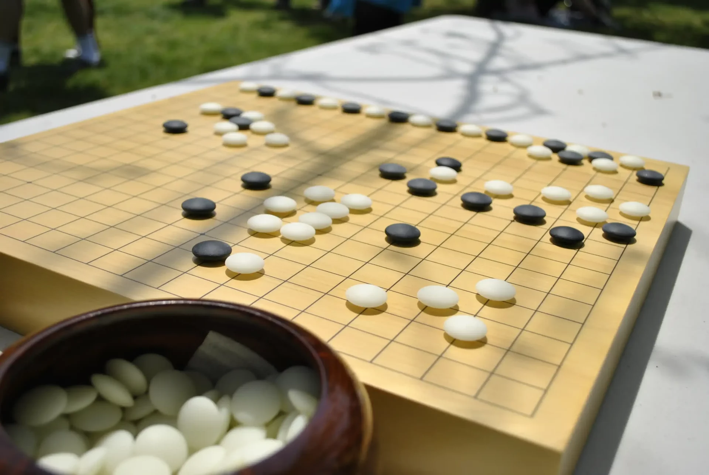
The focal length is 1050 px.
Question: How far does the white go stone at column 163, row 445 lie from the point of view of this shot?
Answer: about 424 millimeters

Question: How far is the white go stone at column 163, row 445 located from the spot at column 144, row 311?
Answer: about 60 millimeters

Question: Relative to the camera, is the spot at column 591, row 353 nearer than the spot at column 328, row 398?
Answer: nope

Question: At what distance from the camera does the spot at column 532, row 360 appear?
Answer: about 532 millimeters

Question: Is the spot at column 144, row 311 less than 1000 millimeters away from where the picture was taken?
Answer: yep

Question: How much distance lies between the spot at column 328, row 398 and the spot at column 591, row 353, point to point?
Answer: about 190 millimeters

